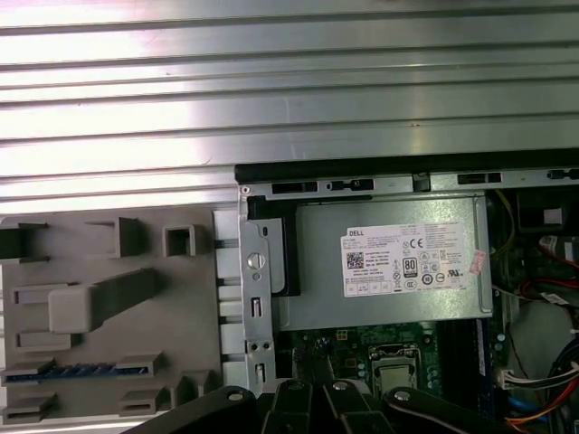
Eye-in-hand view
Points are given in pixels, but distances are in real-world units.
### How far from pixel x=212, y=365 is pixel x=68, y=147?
274 mm

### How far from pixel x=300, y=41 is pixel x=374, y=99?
102 mm

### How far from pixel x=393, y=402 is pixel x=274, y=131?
316 mm

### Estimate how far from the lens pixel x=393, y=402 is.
103 mm

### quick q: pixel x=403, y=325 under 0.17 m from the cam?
no

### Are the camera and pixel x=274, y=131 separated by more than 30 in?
no

